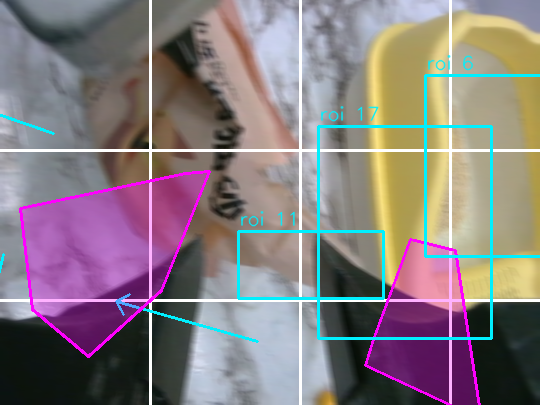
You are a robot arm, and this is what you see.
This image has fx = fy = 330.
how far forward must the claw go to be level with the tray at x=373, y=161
7 inches
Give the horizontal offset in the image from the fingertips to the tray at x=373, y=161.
4 inches to the right
